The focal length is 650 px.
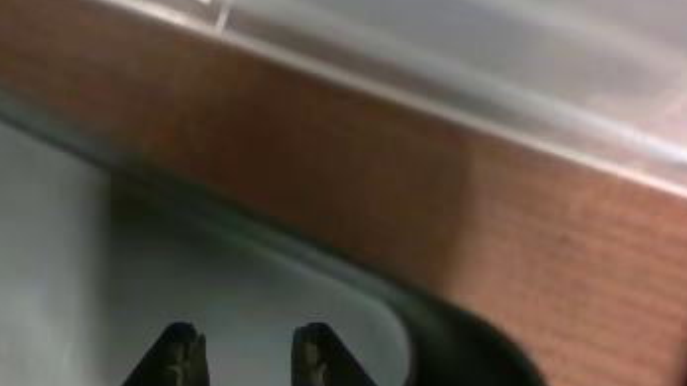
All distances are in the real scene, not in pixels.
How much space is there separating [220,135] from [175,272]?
0.097ft

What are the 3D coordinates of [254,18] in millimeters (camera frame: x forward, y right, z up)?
(128, -18, 35)

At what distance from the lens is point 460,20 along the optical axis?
5.37 inches

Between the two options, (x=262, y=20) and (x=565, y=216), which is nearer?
(x=262, y=20)

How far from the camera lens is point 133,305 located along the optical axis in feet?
0.426

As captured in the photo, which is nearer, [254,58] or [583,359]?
[254,58]

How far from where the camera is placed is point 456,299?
145mm

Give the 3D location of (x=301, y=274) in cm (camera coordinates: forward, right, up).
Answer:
(13.7, -0.9, -1.7)

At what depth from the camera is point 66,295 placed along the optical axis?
0.416ft

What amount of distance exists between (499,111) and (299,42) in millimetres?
44

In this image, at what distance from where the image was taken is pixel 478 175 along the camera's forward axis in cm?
14.3

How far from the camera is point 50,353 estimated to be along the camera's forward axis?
127 mm

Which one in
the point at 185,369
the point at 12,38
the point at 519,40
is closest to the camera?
the point at 185,369

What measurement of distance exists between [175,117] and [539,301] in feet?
0.287

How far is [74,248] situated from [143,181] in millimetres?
20

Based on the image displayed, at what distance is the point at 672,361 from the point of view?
15.7 cm

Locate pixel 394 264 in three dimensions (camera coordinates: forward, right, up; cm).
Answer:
(14.1, 1.0, -1.5)

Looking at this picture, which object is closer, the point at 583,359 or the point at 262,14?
the point at 262,14

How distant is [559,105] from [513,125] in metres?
0.010

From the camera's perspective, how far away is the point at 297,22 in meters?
0.130

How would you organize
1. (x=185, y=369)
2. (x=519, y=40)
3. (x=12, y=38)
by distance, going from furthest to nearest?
(x=519, y=40), (x=12, y=38), (x=185, y=369)

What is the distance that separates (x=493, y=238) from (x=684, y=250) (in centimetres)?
4.4

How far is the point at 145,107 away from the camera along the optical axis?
126 mm
